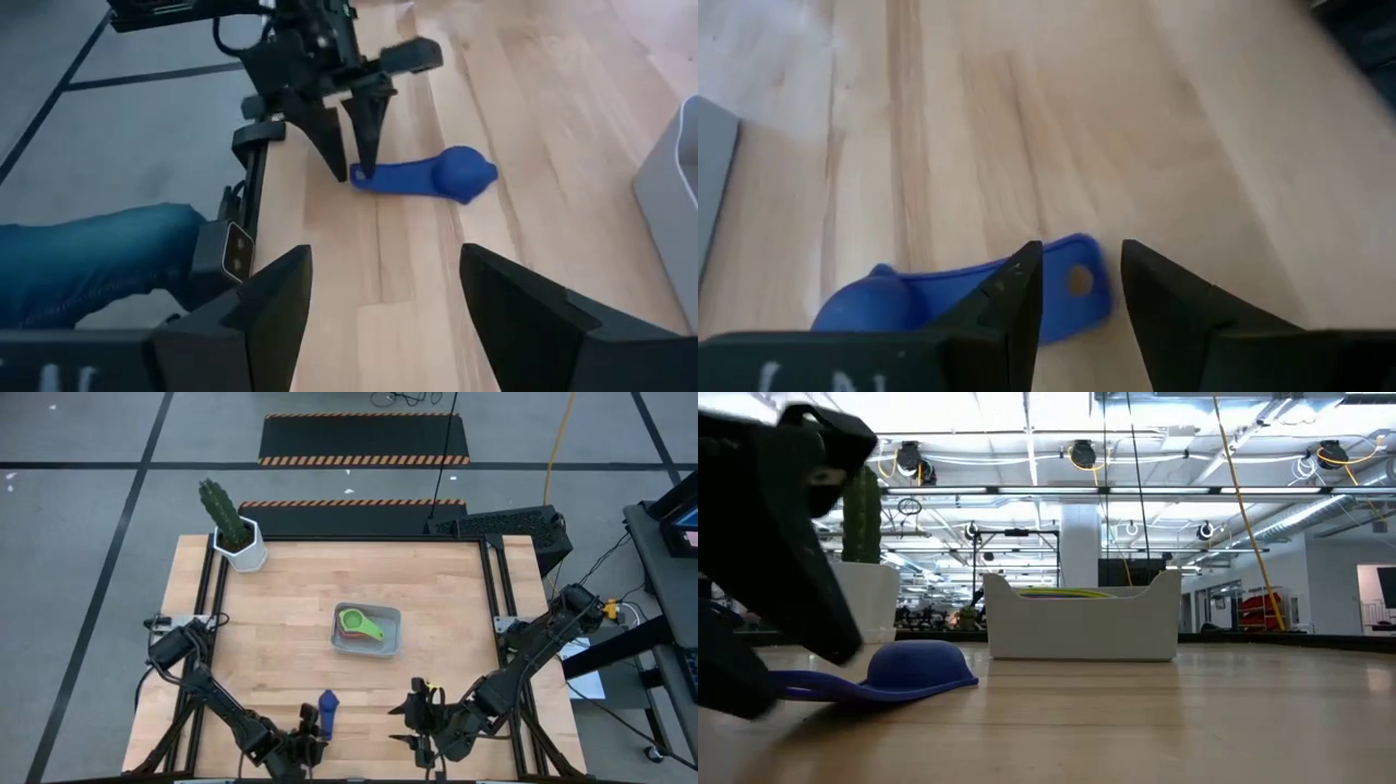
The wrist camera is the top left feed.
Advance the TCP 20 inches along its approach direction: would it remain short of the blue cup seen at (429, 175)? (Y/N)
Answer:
N
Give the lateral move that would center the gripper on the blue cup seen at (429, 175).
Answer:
Right: 6.2 centimetres
